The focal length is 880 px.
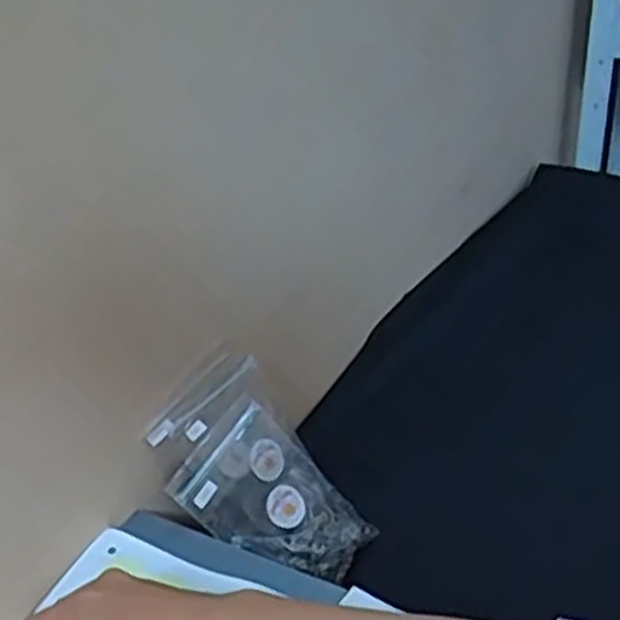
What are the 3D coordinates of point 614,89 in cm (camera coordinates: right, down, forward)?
(43.1, -31.1, 122.9)

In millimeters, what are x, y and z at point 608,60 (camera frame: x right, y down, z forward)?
(405, -338, 1181)

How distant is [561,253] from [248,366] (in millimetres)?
1266

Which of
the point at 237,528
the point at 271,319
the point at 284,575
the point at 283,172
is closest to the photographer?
the point at 284,575

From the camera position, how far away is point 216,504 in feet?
1.95

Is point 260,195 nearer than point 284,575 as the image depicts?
No

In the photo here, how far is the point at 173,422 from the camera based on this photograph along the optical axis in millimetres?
596

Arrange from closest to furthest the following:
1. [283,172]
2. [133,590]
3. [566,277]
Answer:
[133,590], [283,172], [566,277]

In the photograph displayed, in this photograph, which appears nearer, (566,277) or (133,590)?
(133,590)

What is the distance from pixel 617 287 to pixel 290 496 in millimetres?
1333

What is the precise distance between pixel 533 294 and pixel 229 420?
54.58 inches

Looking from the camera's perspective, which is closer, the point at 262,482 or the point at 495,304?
the point at 262,482

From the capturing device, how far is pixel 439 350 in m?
2.06

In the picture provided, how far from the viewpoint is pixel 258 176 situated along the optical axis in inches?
54.04

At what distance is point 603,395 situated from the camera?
6.403ft

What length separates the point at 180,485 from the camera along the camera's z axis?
0.58 meters

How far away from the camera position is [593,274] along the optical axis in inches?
70.57

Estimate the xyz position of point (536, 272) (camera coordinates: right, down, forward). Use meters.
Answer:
(0.485, -0.080, 1.849)

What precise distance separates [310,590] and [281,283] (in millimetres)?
1022

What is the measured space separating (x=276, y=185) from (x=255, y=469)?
31.52 inches

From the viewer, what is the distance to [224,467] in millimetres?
621

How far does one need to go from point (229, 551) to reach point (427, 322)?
1.51 metres

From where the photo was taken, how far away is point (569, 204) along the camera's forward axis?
167.2 cm
